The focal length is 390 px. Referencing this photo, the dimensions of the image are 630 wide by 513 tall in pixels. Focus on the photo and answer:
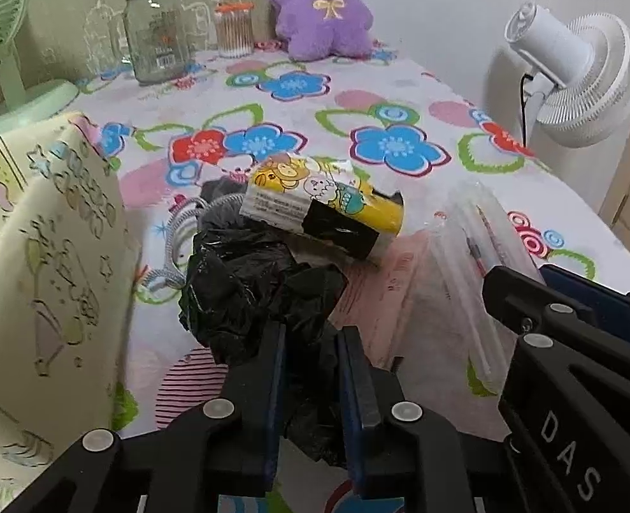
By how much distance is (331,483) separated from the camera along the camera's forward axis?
13.5 cm

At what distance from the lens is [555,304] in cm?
9.5

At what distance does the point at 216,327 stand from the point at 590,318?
122 millimetres

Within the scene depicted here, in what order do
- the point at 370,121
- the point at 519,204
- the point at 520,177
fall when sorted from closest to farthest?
1. the point at 519,204
2. the point at 520,177
3. the point at 370,121

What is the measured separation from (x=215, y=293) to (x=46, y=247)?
2.54 inches

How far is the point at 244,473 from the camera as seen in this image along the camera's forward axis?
0.212 ft

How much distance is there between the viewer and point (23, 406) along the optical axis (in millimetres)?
84

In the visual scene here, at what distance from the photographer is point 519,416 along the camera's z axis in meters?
0.071

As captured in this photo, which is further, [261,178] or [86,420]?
[261,178]

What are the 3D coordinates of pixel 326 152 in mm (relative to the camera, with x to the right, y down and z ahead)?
(9, -81, 301)

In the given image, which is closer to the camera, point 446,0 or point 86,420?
point 86,420

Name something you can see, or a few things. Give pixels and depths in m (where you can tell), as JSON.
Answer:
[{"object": "flowered table", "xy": [367, 120], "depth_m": 0.342}, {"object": "crumpled black plastic bag", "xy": [253, 292], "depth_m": 0.135}, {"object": "braided cord", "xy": [176, 235]}, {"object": "white fan", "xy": [584, 75], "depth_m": 0.513}, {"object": "yellow cartoon tissue pack", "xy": [323, 203], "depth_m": 0.165}, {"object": "flat pink packet", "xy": [393, 292], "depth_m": 0.181}]

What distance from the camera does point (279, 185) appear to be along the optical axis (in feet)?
0.544

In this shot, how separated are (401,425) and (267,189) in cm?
11.8

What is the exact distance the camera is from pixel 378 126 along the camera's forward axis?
33.2 centimetres

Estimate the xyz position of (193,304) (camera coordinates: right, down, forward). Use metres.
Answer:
(-0.045, 0.018, 0.141)

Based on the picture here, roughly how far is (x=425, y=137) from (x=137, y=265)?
249 mm

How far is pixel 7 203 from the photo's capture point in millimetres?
172
